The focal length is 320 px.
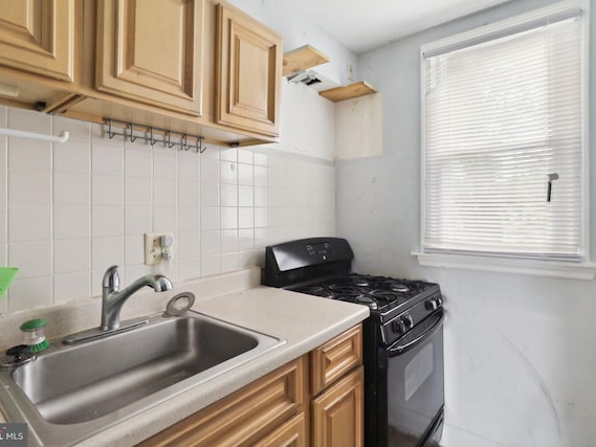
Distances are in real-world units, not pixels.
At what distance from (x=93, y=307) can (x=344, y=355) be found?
36.3 inches

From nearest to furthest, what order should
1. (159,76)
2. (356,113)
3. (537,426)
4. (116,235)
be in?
(159,76), (116,235), (537,426), (356,113)

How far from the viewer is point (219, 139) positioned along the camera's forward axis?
148 cm

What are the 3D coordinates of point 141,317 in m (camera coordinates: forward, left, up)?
(1.20, 0.59, -0.36)

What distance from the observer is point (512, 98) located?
1.71 meters

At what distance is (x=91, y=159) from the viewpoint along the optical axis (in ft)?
3.63

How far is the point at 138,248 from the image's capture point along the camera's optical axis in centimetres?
124

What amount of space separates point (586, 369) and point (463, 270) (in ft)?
2.19

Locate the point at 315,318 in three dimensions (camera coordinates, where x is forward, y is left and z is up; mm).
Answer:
(1234, -68, -365)

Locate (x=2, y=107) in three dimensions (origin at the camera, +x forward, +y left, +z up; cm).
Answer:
(92, 87, 34)

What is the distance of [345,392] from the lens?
1229mm

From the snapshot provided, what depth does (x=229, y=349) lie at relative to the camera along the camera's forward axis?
3.71 ft

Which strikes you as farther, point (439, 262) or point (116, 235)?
point (439, 262)

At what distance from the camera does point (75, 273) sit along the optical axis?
107cm

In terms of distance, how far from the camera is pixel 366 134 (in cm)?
221

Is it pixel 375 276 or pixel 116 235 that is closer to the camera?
pixel 116 235

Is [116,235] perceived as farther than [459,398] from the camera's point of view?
No

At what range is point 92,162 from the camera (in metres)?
1.11

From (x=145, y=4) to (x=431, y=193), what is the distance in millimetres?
1686

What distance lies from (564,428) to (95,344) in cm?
213

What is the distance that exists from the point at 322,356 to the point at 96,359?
2.42 feet

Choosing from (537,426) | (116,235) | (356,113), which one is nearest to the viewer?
(116,235)

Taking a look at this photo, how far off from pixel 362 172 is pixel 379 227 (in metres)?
0.40
